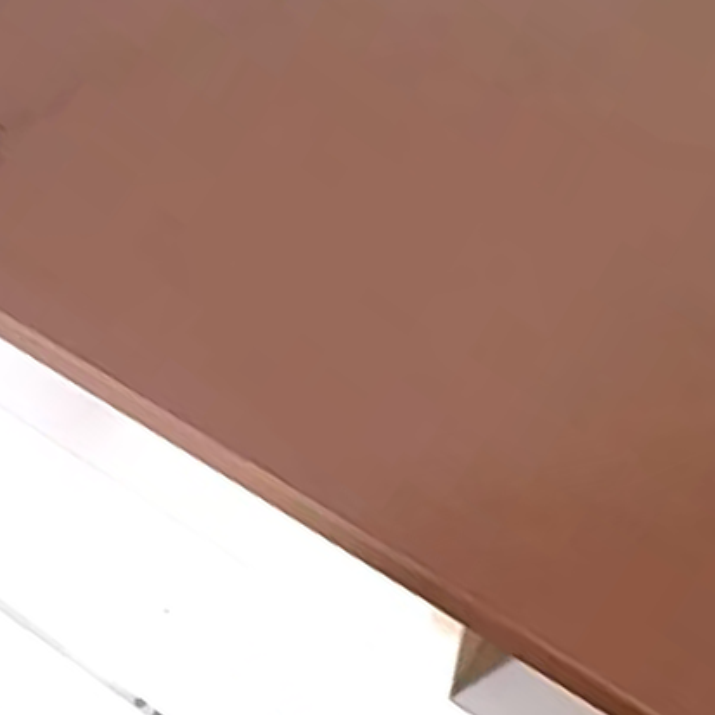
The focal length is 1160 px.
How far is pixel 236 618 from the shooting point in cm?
170.5

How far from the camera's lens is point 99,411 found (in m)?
1.580

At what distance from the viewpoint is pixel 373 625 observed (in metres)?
1.722

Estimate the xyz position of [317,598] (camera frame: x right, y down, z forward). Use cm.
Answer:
(-5.8, 35.3, 171.9)

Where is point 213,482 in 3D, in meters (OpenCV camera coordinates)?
(-0.204, 0.177, 1.661)

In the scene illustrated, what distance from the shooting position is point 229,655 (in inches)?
67.37

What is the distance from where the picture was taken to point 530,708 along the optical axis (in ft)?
2.143

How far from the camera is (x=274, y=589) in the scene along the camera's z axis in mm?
1707

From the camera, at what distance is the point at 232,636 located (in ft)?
5.598

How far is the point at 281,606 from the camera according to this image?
1714 mm

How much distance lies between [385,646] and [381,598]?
0.069m

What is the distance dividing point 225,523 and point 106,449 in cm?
20.8

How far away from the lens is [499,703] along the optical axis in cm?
65.3

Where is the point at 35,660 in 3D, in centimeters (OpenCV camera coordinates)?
(-40.7, 38.3, 149.5)
